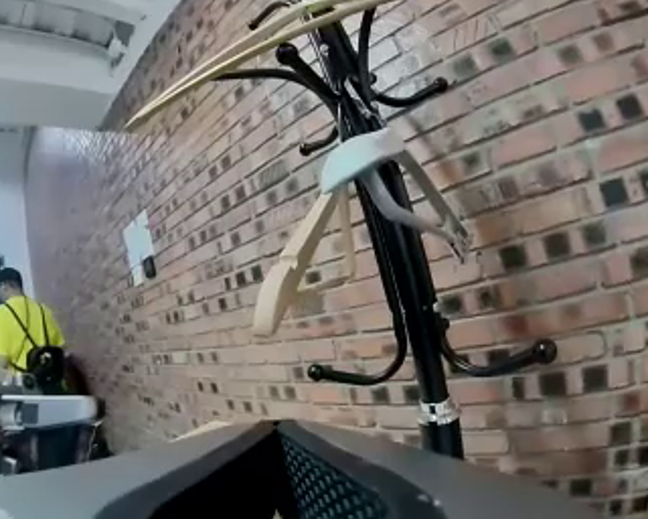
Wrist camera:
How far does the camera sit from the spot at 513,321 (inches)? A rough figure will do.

20 in

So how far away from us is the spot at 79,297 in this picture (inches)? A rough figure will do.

83 in

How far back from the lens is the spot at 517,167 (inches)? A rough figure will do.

20 in

